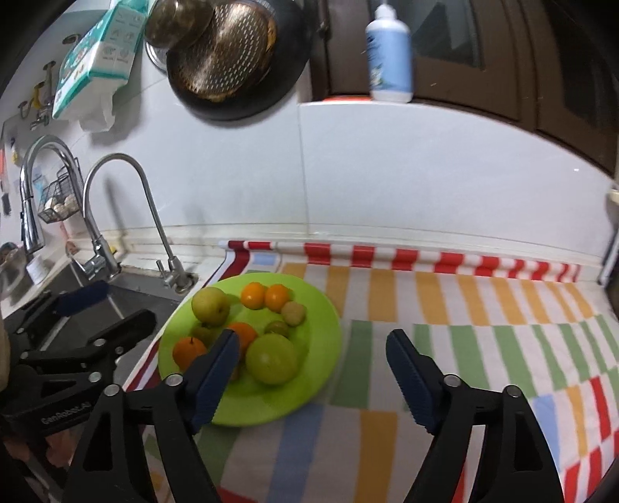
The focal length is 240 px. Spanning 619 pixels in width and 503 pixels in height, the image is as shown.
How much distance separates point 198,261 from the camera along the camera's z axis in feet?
1.397

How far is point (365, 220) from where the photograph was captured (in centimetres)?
35.1

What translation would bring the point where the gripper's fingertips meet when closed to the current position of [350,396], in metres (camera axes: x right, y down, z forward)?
(0.035, 0.089, 0.075)

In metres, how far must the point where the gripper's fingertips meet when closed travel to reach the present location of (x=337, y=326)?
0.131

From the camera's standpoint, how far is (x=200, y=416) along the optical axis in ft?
0.203

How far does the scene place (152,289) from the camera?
388 millimetres

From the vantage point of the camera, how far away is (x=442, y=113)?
0.757 feet

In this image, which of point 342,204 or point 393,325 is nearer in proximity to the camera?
point 393,325

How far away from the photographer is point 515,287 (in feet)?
0.965

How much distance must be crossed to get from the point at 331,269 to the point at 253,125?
250 millimetres

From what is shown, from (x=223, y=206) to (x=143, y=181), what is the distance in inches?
5.92

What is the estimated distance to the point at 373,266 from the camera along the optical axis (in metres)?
0.366

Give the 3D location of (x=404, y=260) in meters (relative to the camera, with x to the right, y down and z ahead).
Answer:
(0.139, -0.009, 0.344)

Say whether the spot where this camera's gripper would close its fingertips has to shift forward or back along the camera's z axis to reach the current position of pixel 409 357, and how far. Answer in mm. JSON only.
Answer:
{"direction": "back", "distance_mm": 43}

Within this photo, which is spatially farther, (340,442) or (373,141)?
(373,141)

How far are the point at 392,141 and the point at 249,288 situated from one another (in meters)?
0.273

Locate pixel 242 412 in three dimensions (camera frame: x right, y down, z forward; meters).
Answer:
(-0.064, 0.133, 0.180)

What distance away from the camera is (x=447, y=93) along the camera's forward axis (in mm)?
256

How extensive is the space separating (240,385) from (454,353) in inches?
9.38

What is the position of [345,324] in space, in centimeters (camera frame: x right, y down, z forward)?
(3.9, 7.0, 28.1)

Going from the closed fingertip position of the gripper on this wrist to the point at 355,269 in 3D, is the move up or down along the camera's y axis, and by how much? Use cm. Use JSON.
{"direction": "up", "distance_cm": 3.1}

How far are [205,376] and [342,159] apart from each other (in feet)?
1.006

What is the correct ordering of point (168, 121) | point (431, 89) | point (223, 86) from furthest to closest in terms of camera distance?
point (168, 121) → point (431, 89) → point (223, 86)

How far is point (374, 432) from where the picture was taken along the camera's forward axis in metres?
0.170

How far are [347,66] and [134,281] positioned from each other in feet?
1.895

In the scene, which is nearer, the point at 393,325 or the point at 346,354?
the point at 346,354

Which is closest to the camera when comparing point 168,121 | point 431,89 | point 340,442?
point 340,442
